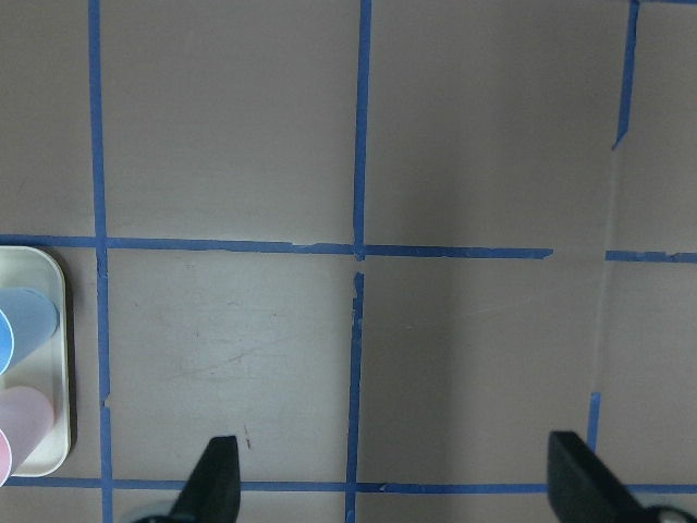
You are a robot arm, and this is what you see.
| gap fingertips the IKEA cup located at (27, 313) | 38.0 cm |
